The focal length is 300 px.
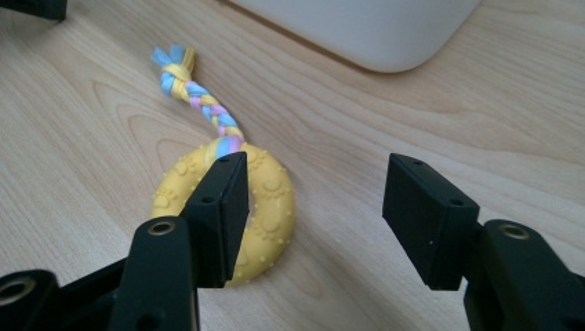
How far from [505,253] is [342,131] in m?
0.12

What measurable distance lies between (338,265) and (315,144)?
0.07 meters

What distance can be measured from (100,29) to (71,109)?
75mm

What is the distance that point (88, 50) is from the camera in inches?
8.64

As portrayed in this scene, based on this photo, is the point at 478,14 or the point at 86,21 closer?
the point at 478,14

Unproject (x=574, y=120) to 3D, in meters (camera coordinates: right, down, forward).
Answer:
(0.153, -0.024, 0.162)

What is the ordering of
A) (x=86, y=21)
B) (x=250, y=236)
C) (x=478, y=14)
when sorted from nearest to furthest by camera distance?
(x=250, y=236)
(x=478, y=14)
(x=86, y=21)

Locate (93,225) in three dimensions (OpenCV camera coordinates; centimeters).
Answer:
(-10.6, 3.2, 15.9)

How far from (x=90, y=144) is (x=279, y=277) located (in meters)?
0.14

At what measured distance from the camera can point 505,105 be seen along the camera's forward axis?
0.555ft

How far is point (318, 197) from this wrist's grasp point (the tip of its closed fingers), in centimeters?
4.4

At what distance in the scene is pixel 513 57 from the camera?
184mm

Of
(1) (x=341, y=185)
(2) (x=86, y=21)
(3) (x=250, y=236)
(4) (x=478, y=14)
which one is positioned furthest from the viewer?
(2) (x=86, y=21)

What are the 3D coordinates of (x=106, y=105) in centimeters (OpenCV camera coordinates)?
(-12.1, -3.9, 19.5)

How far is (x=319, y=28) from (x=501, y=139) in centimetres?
11.8

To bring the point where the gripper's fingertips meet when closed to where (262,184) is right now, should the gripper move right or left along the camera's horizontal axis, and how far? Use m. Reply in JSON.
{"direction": "left", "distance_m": 0.022}

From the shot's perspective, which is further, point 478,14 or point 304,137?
point 478,14

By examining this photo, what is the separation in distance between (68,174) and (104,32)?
0.12 m

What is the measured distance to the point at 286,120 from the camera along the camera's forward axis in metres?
0.18

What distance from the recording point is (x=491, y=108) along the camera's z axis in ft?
0.56

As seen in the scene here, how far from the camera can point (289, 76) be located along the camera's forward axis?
19.2 cm

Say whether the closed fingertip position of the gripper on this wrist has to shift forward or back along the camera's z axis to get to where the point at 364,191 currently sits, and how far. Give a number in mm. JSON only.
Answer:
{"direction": "forward", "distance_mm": 42}

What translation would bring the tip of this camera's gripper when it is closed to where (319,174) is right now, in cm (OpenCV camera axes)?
(0.6, -0.2, 4.8)

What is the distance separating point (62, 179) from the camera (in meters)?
0.17

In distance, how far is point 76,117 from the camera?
0.19 metres

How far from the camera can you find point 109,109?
193 mm

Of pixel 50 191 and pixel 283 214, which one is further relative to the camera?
pixel 50 191
